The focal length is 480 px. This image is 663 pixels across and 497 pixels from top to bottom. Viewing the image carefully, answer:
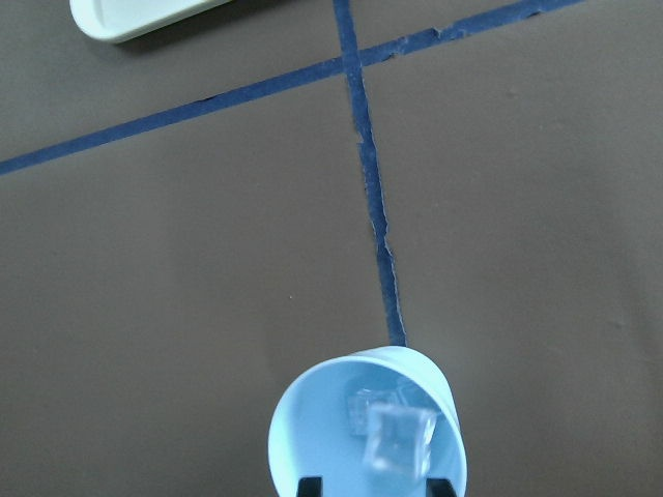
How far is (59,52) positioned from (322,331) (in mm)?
273

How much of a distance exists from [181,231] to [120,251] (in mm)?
49

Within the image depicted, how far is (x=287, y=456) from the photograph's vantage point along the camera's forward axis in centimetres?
20.2

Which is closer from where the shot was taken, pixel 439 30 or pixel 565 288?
pixel 565 288

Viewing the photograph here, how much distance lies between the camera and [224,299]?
0.30 metres

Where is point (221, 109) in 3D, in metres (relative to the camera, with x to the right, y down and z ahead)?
(-0.070, -0.086, 0.299)

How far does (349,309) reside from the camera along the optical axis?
27.2 centimetres

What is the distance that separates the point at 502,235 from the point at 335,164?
10.0 cm

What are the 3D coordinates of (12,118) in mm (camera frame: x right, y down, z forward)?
(-235, -95, 351)

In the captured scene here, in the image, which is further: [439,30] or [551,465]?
[439,30]

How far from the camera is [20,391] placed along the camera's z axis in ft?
1.13

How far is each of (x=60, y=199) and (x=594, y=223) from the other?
33.6 cm

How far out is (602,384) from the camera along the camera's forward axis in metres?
0.23

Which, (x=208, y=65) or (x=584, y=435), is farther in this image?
(x=208, y=65)

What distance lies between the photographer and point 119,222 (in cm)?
32.1

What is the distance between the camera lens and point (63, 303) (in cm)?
33.4

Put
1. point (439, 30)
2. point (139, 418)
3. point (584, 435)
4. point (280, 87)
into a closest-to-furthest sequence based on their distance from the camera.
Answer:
point (584, 435) < point (439, 30) < point (280, 87) < point (139, 418)

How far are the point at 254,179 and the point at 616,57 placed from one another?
202mm

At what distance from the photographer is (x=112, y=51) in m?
0.33

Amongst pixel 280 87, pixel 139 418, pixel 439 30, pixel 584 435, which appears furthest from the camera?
pixel 139 418

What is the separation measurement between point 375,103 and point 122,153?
0.569 feet

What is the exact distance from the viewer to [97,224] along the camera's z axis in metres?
0.33

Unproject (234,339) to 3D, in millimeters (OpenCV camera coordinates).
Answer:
(-60, 56, 293)
